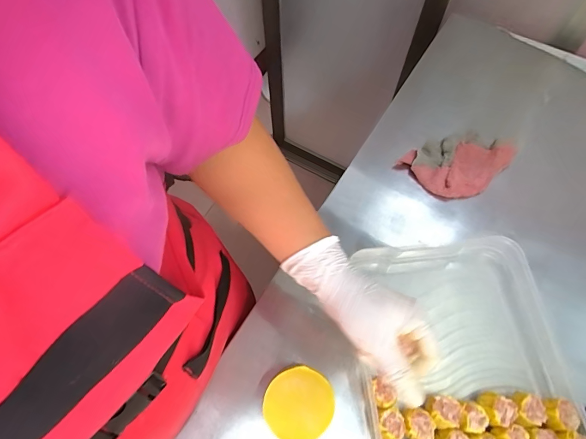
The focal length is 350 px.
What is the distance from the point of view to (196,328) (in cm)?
32.7

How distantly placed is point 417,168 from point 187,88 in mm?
400

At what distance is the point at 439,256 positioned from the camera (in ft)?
1.512

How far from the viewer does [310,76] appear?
1485 mm

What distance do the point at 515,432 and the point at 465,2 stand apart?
0.881 m

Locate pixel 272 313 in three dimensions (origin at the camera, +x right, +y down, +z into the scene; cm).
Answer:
(-3.4, 15.5, 57.9)

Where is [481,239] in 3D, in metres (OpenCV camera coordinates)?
(0.244, 0.026, 0.455)

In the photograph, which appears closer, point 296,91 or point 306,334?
point 306,334

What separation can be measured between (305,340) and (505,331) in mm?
278

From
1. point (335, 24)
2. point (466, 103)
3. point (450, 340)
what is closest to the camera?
point (450, 340)

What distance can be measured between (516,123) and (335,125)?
2.723ft

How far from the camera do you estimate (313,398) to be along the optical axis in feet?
1.221

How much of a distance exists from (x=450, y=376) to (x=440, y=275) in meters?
0.121

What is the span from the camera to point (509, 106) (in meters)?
0.708

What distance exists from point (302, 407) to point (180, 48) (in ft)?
1.142

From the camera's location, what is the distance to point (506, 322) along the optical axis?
0.433 metres

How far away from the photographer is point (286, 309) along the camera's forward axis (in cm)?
57.7

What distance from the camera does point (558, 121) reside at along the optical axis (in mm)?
663

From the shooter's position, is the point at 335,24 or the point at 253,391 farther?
the point at 335,24

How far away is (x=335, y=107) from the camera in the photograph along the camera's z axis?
1.427m

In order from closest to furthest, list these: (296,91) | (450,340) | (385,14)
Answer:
1. (450,340)
2. (385,14)
3. (296,91)

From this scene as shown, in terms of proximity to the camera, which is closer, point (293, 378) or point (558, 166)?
point (293, 378)

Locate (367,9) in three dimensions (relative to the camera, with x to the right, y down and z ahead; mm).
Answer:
(234, -659, 1102)
